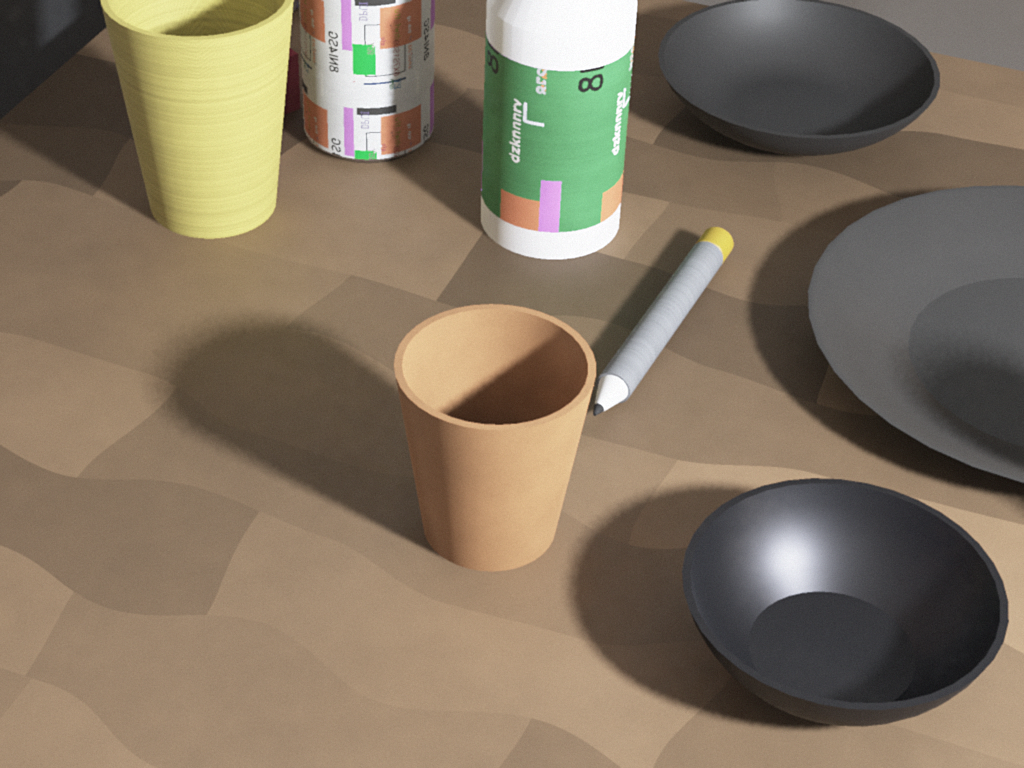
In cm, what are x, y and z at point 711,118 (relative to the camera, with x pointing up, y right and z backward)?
(13.2, 9.9, -96.6)

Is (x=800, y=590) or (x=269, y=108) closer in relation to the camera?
(x=800, y=590)

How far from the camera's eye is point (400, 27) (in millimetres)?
929

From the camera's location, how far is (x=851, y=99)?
1.033 m

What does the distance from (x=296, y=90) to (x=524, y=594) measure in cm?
36.8

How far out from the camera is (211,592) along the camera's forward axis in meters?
0.740

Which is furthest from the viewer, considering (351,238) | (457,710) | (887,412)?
(351,238)

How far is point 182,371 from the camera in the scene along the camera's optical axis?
84.3 cm

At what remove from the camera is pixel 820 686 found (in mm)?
708

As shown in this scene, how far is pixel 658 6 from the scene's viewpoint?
3.657 ft

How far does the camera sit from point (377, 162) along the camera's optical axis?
97.6 cm

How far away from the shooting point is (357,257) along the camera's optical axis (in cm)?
91.3

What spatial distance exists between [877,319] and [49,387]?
36.5cm

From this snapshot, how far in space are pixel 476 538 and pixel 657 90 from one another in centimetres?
38.2

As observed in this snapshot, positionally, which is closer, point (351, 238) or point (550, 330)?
point (550, 330)

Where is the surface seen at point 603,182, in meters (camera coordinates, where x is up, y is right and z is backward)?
(0.093, 0.042, -0.901)

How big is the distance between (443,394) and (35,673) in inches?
7.31
